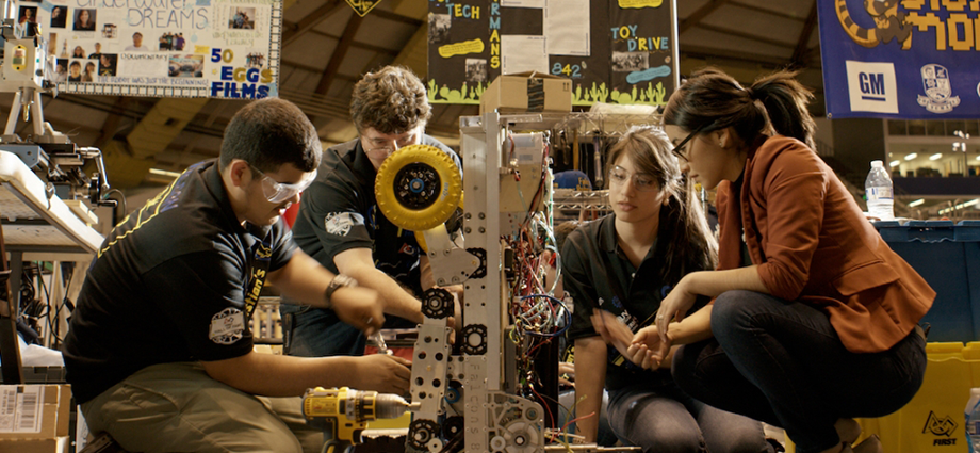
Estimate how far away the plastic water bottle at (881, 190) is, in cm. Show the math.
Edge pixels: (878, 159), (881, 220)
Actual size: about 33.3 cm
Apparent size = sqrt((881 - 878)^2 + (220 - 159)^2) = 61 px
Focal length: about 650 px
Distance = focal length * actual size / apparent size = 650 * 33.3 / 61 = 354.8 cm
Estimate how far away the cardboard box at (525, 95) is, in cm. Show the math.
Edge pixels: (482, 94), (572, 93)
Actual size: about 32.5 cm
Apparent size = sqrt((572 - 482)^2 + (94 - 93)^2) = 90 px
Distance = focal length * actual size / apparent size = 650 * 32.5 / 90 = 234.7 cm
